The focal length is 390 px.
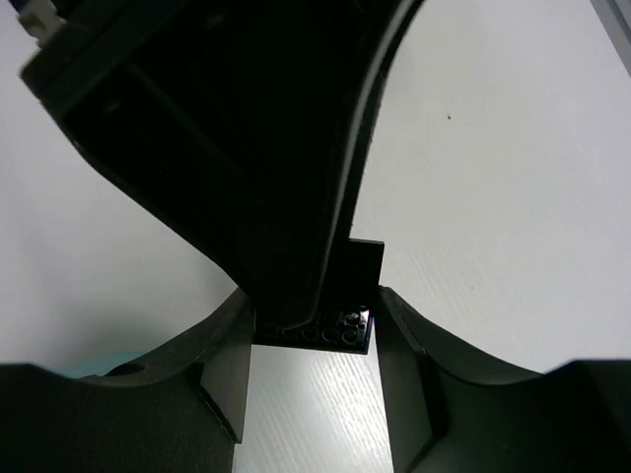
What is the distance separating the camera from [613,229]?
0.977 ft

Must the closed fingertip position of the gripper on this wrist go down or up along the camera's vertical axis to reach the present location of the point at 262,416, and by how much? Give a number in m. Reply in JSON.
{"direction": "down", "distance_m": 0.101}

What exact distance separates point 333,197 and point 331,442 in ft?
0.778

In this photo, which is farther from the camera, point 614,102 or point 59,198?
point 614,102

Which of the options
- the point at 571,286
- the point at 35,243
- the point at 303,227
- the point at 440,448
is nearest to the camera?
the point at 440,448

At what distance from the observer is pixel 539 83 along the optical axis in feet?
0.990

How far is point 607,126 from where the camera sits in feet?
0.994

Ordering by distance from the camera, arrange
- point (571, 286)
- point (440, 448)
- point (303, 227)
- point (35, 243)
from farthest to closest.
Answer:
point (571, 286) → point (35, 243) → point (303, 227) → point (440, 448)

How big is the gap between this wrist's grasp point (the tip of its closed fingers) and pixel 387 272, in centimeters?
14.4

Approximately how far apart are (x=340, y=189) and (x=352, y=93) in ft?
0.076

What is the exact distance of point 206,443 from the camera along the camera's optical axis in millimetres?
79

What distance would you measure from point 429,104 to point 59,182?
27.5cm

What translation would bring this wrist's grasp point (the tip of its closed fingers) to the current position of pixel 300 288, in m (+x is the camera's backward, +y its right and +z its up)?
(0.042, -0.003, 0.009)

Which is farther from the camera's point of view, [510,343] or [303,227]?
[510,343]

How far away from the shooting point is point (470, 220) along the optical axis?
0.953 feet

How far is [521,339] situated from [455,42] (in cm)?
23.2

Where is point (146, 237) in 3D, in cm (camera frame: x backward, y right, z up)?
(-27.3, -12.4, 0.2)

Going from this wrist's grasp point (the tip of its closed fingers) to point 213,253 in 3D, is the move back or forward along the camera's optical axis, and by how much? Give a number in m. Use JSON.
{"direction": "back", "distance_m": 0.047}

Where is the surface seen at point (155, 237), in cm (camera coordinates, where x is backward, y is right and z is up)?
(-27.3, -11.8, 0.2)

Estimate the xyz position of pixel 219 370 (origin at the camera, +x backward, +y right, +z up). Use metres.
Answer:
(-0.089, -0.024, -0.030)

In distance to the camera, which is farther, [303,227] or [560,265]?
[560,265]

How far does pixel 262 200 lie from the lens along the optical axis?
93 millimetres

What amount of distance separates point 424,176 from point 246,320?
0.208 metres

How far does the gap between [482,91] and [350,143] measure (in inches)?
10.39

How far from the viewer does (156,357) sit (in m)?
0.083

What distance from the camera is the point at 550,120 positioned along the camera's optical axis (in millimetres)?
300

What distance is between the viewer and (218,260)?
0.104 metres
